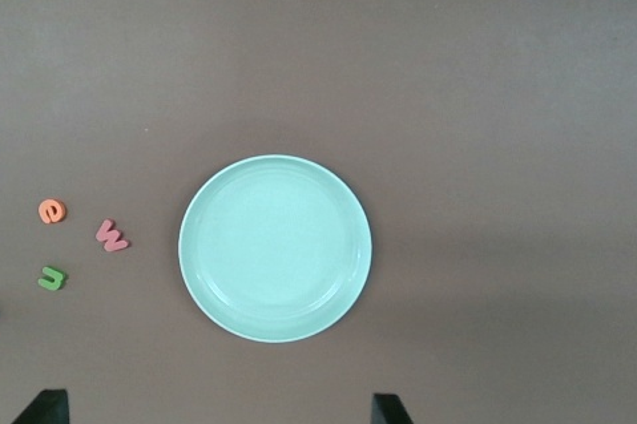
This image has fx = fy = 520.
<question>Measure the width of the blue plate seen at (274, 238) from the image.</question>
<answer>197 millimeters.</answer>
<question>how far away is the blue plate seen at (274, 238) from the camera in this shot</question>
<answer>547 millimeters.</answer>
